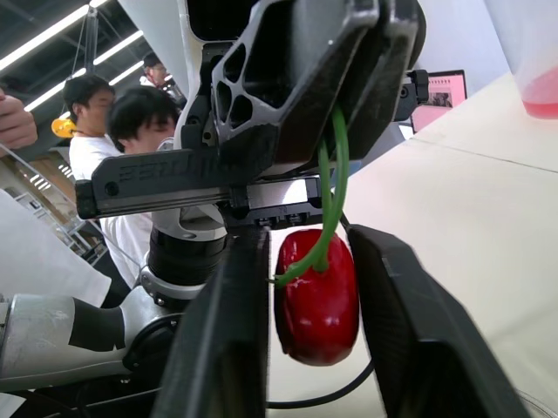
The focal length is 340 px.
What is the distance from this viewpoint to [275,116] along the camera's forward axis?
65 millimetres

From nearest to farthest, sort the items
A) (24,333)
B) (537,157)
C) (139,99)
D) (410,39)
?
(410,39), (24,333), (537,157), (139,99)

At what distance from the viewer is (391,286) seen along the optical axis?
0.211 feet

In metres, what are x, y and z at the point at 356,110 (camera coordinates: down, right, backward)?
(-0.018, 0.014, -0.063)

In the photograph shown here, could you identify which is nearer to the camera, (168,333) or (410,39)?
(410,39)

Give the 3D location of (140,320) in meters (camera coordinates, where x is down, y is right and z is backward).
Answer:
(0.087, -0.110, -0.266)

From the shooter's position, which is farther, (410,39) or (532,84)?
(532,84)

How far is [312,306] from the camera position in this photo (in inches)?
2.94

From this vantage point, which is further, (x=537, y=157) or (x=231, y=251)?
(x=537, y=157)

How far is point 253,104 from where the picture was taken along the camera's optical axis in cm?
7.2

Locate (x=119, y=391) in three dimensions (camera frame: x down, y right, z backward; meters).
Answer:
(0.151, -0.134, -0.281)

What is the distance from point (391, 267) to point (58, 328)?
27.2 centimetres

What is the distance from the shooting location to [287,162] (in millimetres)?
78

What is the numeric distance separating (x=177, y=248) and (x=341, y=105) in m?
0.209

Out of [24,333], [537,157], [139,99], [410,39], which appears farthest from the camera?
[139,99]

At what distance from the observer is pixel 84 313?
0.874 ft

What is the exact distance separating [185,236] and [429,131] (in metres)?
0.568

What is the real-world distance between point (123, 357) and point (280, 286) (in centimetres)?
24.3

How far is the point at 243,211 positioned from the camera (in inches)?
4.62

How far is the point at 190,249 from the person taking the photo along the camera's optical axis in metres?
0.252

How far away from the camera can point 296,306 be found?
76 mm

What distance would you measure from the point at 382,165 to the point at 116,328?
521 millimetres

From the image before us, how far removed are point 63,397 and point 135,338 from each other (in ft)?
0.222
